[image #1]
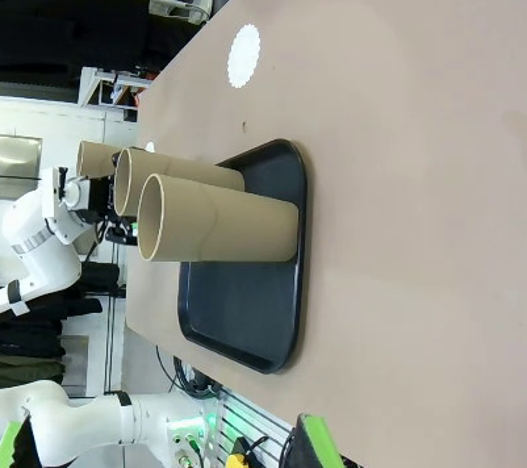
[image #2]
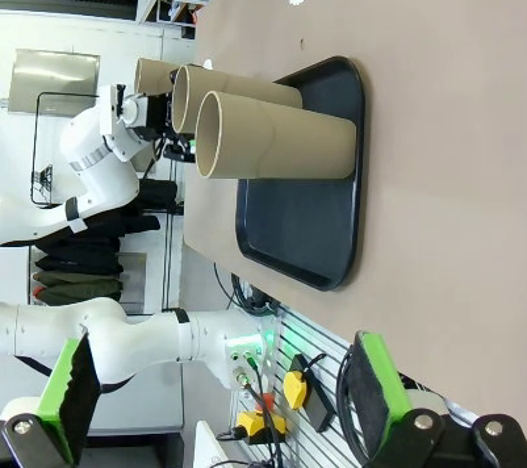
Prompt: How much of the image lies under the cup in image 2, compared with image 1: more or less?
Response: more

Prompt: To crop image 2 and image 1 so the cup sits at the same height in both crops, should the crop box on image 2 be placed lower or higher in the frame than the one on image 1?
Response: higher

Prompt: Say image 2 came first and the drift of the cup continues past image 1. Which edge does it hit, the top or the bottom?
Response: the bottom

